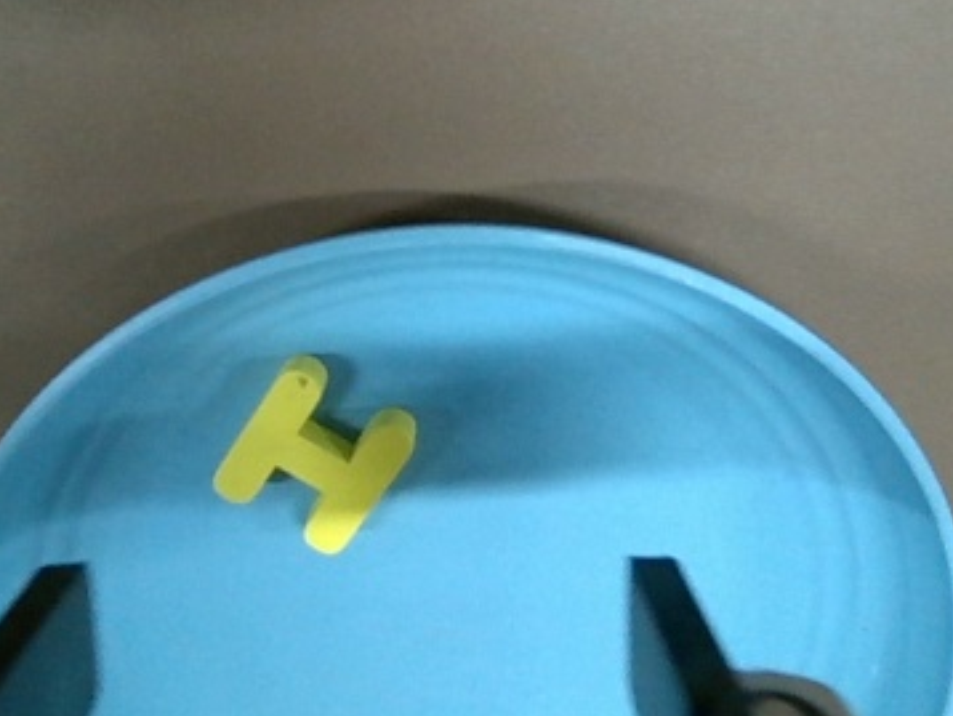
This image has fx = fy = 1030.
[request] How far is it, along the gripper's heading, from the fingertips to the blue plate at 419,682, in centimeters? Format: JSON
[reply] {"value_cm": 5.2}
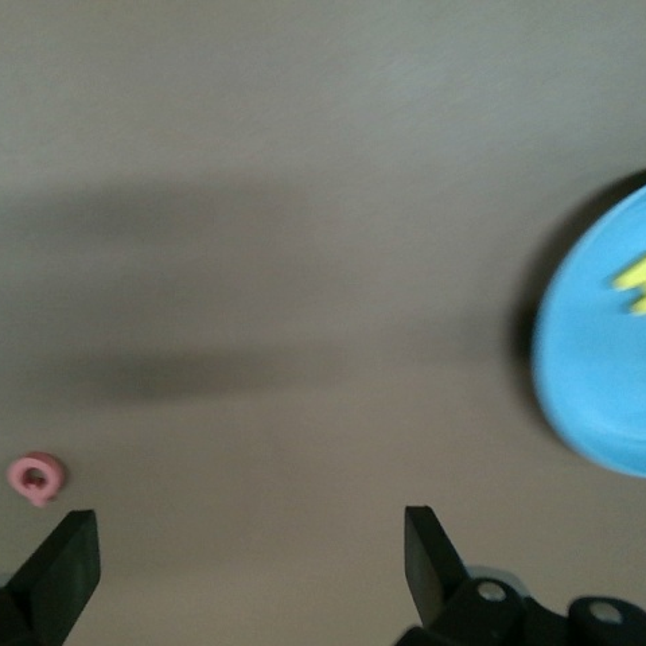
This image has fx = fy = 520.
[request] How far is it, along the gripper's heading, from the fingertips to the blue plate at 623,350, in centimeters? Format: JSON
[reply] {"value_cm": 16.0}
